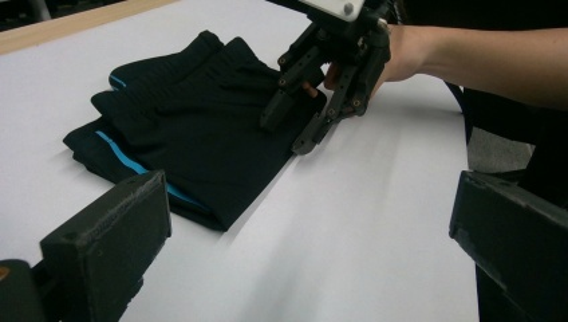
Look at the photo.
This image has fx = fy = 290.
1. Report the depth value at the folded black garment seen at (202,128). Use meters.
0.266
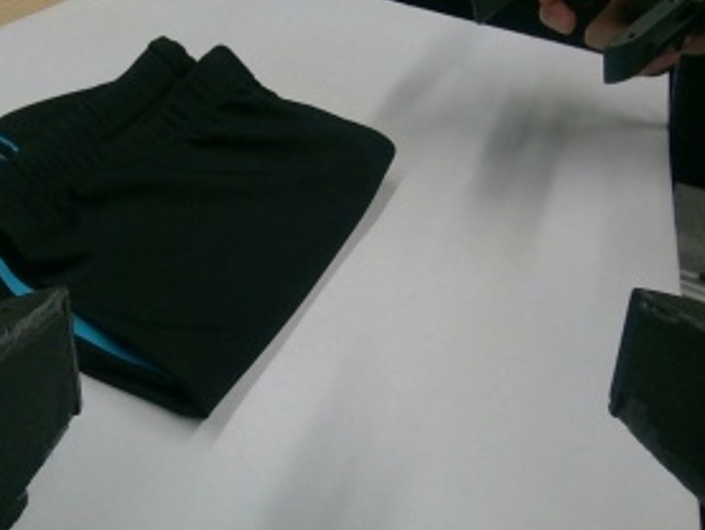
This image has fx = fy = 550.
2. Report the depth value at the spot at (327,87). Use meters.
0.416
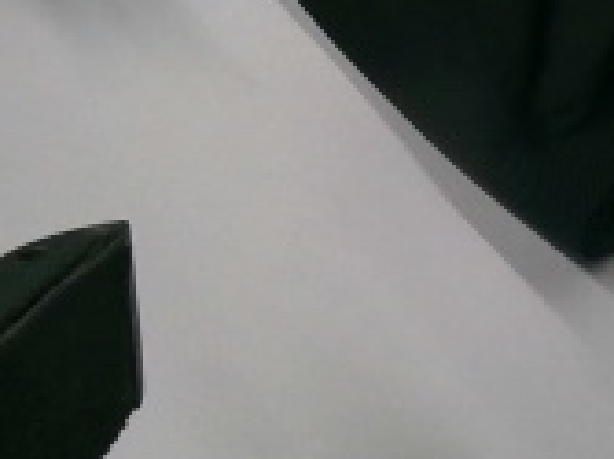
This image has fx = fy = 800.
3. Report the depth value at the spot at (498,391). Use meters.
0.180
